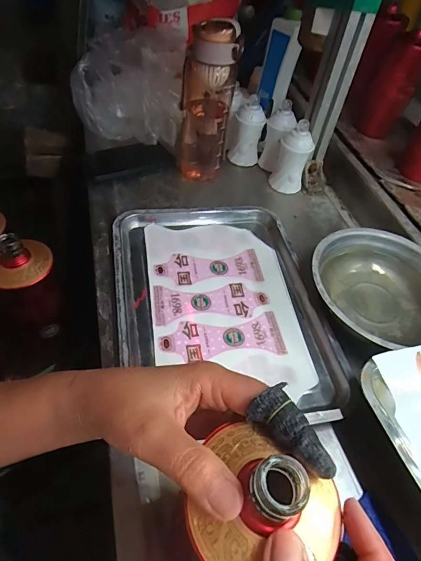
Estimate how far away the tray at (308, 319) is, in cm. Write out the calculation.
Endpoints: (118, 359), (346, 359)
True size ≈ 29.9 cm
Size in pixels = 346 - 118 = 228 px
Focal length ≈ 370 px
Distance = focal length · true size / size in pixels = 370 · 29.9 / 228 = 48.5 cm
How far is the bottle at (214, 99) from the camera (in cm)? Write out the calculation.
Endpoints: (221, 18), (192, 180)
True size ≈ 26.3 cm
Size in pixels = √((221 - 192)² + (180 - 18)²) = 165 px
Distance = focal length · true size / size in pixels = 370 · 26.3 / 165 = 59.0 cm
